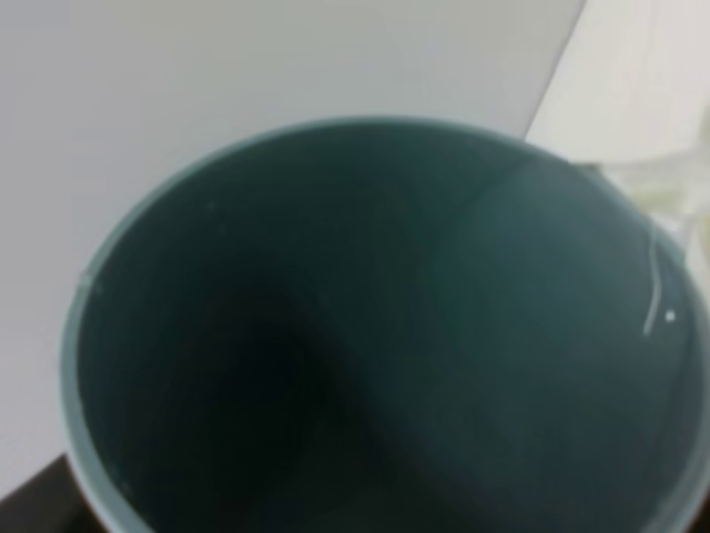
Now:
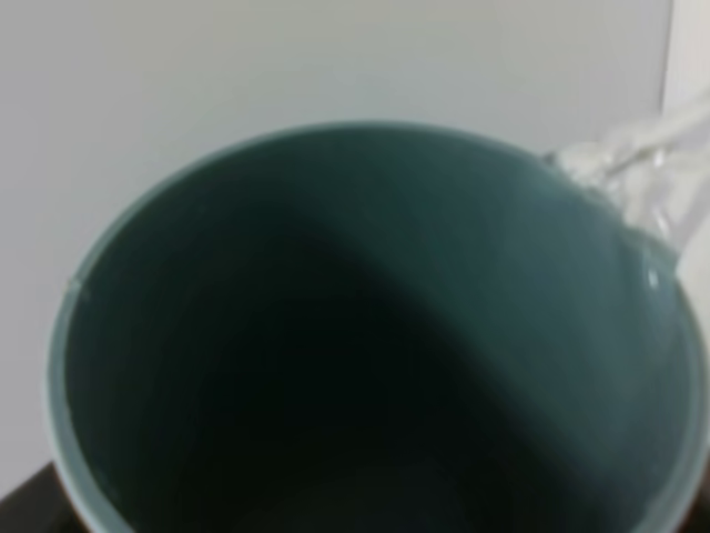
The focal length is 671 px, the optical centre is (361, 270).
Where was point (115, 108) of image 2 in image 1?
out of view
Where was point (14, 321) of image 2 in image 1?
out of view
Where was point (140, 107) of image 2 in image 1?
out of view
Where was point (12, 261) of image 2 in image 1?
out of view
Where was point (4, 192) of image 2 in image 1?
out of view
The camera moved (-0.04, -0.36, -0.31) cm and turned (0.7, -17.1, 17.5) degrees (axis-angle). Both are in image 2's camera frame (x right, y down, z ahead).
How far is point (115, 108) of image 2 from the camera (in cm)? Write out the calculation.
Same point in image 1: out of view, so can't triangulate
Depth ≈ 32.7 cm
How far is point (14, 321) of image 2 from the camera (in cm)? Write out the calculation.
Same point in image 1: out of view, so can't triangulate
Depth ≈ 31.7 cm
